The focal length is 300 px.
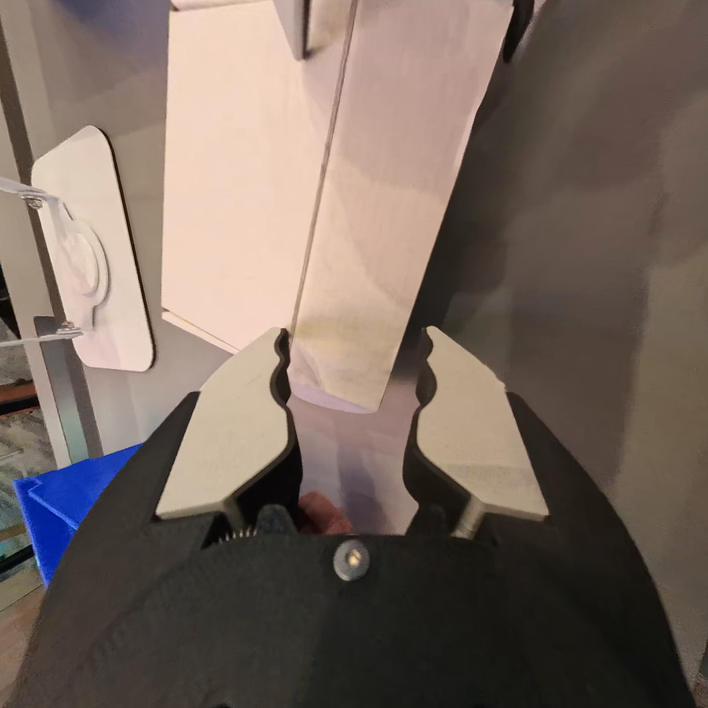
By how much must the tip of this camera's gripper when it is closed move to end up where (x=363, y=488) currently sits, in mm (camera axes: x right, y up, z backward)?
(6, -108, -72)

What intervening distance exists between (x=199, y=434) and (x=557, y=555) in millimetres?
81

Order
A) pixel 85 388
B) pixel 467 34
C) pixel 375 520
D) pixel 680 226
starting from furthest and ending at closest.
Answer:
1. pixel 85 388
2. pixel 375 520
3. pixel 680 226
4. pixel 467 34

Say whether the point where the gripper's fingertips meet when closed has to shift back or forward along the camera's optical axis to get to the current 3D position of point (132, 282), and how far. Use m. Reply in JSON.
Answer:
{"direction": "forward", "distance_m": 0.142}

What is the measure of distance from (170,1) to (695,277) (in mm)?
345

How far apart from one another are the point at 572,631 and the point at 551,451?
3.8cm

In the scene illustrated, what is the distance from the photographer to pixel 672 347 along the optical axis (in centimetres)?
12.4

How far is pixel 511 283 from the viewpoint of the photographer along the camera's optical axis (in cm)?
14.6

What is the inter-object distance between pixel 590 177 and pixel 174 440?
18.0cm

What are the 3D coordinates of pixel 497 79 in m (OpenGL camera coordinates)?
(0.064, 0.122, -0.132)

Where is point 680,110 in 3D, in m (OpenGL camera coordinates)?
(0.120, 0.090, -0.109)

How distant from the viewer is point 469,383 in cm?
9.3

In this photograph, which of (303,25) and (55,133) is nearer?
(303,25)

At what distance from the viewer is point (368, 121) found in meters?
0.109

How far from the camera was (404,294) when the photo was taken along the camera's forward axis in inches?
4.88

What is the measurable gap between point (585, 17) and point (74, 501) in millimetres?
411

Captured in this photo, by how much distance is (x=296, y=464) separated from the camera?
76 mm

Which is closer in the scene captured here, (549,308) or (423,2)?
(423,2)

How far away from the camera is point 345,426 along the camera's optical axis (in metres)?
0.211

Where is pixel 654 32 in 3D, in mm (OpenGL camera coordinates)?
(110, 117, -108)

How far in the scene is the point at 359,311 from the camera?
13.0 centimetres

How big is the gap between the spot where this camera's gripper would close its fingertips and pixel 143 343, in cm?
26.4

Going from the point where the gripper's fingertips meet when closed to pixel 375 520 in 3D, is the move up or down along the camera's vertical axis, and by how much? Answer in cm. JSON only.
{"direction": "down", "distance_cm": 13.1}

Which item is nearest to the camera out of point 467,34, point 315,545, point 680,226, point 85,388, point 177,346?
point 315,545

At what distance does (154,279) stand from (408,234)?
0.854 ft

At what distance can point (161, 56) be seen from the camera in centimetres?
21.5
